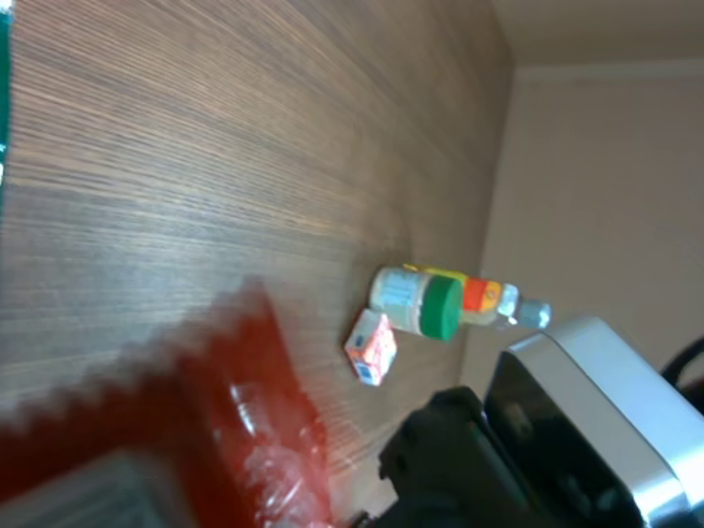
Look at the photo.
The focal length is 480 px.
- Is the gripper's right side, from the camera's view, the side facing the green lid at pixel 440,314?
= yes
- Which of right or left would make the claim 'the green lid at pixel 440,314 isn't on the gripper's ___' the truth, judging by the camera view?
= left
